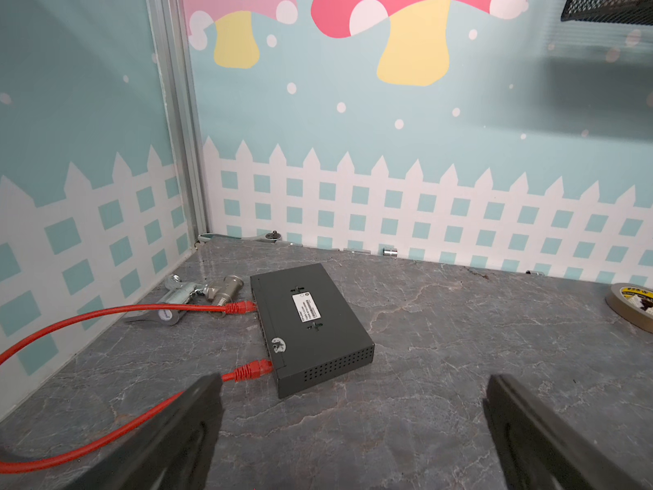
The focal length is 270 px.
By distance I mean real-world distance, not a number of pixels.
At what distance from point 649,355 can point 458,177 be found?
32.9cm

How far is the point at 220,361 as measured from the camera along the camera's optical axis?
11.55 inches

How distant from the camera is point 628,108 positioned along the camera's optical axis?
37.0 centimetres

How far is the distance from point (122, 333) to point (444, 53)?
532mm

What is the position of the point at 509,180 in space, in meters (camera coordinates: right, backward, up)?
(0.313, -0.436, 0.102)

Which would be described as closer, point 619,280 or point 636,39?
point 636,39

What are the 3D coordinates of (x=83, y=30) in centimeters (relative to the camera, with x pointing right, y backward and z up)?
(-25.2, -30.5, 21.1)

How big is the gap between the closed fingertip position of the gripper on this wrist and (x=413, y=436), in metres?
0.186

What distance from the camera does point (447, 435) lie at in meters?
0.234

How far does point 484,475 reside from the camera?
209 mm

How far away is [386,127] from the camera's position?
0.429 meters

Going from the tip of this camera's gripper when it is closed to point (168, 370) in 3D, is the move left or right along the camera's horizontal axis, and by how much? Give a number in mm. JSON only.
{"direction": "left", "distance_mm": 161}

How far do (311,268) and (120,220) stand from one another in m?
0.257

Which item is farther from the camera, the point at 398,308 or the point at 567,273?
the point at 567,273

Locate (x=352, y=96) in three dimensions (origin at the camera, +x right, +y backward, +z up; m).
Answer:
(0.042, -0.418, 0.216)

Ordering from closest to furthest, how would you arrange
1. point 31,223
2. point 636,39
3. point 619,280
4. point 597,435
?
point 597,435
point 31,223
point 636,39
point 619,280

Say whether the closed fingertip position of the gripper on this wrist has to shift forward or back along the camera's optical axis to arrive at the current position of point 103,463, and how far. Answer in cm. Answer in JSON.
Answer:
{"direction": "back", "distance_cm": 2.9}

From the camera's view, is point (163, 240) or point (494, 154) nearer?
point (494, 154)

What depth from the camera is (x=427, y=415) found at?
24.9 cm

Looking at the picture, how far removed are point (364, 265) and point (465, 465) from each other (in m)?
0.288

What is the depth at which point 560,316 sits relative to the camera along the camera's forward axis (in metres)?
0.370

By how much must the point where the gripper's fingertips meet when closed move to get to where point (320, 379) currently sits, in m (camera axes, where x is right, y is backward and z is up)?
(-0.013, -0.175, -0.074)

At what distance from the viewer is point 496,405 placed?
3.31 inches

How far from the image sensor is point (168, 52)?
0.401 metres

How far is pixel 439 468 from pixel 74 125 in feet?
1.523

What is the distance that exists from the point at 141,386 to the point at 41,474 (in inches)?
2.77

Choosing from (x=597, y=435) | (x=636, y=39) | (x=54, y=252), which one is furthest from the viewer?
(x=636, y=39)
